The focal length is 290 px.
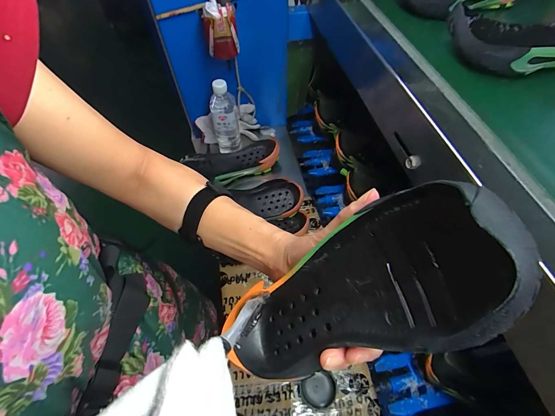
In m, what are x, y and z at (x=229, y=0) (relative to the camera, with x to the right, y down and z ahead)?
(-0.100, -0.430, 0.595)

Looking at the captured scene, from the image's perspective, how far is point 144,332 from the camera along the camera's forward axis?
31.2cm

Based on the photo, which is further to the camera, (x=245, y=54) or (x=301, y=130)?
(x=301, y=130)

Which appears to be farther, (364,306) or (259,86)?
(259,86)

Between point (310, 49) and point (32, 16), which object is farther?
point (310, 49)

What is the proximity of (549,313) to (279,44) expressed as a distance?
74.4cm

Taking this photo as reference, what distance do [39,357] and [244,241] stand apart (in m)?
0.17

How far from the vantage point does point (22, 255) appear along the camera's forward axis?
0.514 ft

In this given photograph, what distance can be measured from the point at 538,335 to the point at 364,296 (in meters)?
0.15

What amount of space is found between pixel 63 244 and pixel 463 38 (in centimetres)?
45.1

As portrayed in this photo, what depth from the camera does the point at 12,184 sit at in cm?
16.7

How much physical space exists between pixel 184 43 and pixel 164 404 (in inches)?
27.78

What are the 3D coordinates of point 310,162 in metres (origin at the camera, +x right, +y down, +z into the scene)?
(0.095, -0.132, 0.835)

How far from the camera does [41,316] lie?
165 millimetres

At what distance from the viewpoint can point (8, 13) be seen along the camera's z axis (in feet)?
0.59

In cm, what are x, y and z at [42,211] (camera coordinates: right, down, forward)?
(-14.7, 0.2, 18.0)

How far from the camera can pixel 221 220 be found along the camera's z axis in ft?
1.01

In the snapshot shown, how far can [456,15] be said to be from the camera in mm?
337

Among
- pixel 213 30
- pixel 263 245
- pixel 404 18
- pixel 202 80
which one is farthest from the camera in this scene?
pixel 202 80

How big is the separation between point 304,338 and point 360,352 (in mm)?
53

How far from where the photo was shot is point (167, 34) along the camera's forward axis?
636 millimetres

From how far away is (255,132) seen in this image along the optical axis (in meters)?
0.86

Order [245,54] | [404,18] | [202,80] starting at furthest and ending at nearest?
[245,54]
[202,80]
[404,18]
